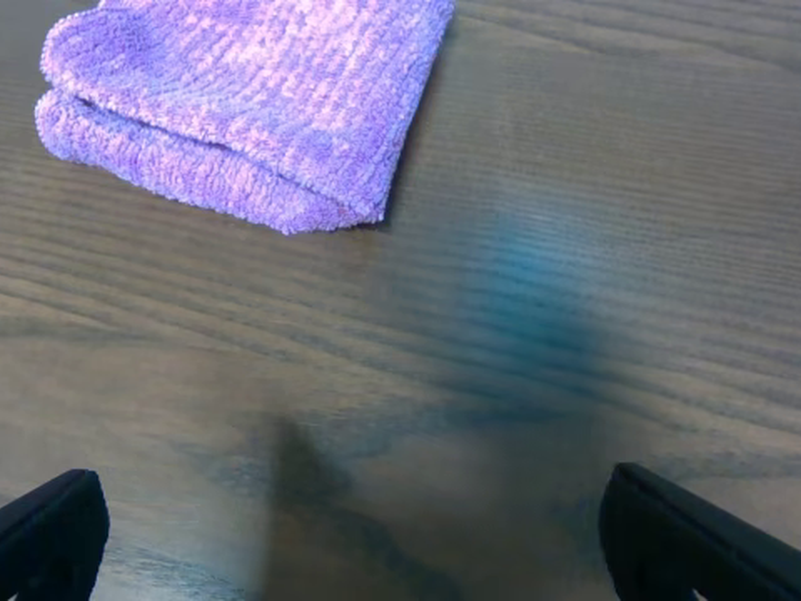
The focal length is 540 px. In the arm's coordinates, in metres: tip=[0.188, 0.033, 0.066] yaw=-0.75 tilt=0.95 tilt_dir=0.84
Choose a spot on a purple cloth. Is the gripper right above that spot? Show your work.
Purple cloth: pixel (236, 101)
Going straight down, the gripper lands at: (346, 535)
Error right in the picture ~ -0.045 m
Error up in the picture ~ 0.155 m
Picture right, in the arm's axes = (cos(yaw), sin(yaw)) = (cos(-0.75), sin(-0.75)) = (0.732, -0.682)
Picture up, in the arm's axes = (-sin(yaw), cos(yaw)) = (0.682, 0.732)
Move = error right * picture right + error up * picture up = -0.045 * (0.732, -0.682) + 0.155 * (0.682, 0.732) = (0.073, 0.144) m
Goal = tip + move = (0.188, 0.033) + (0.073, 0.144) = (0.261, 0.177) m
Length of the move = sqrt(0.073**2 + 0.144**2) = 0.161 m
Lined up (within 0.02 m)? 0.161 >= 0.02, so no
